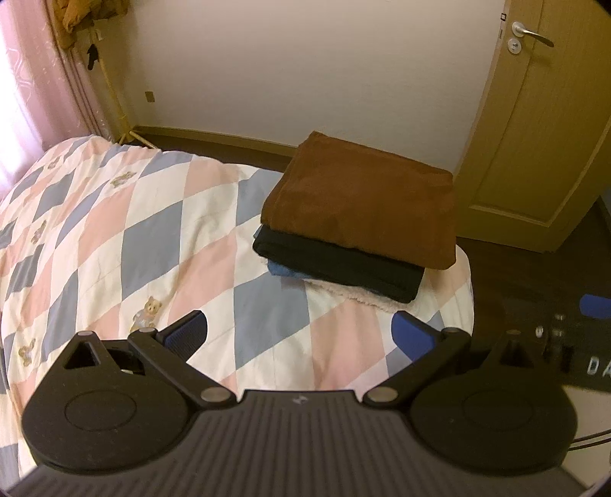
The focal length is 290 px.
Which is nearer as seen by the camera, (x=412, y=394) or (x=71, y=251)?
(x=412, y=394)

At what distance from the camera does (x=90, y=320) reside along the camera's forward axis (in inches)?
15.85

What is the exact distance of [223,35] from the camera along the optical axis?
1044 mm

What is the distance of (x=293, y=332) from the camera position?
1.378 ft

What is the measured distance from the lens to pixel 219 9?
92.6 cm

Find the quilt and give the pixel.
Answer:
(152, 236)

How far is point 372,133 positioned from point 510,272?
0.96 m

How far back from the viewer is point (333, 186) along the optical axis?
0.38 m

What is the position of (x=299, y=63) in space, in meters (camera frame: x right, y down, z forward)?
(-0.018, -0.819, 1.091)

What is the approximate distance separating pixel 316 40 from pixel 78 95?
129.2 cm

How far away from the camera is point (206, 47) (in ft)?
3.65

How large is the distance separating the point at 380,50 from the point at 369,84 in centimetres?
17.5

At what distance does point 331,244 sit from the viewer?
37.0cm

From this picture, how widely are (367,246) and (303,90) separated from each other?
1127mm

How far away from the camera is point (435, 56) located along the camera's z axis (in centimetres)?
86.5

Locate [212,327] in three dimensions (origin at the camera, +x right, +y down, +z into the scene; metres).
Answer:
(-0.138, 0.120, 0.416)

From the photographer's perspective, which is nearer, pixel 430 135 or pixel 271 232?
pixel 271 232

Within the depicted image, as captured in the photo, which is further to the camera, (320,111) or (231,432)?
(320,111)
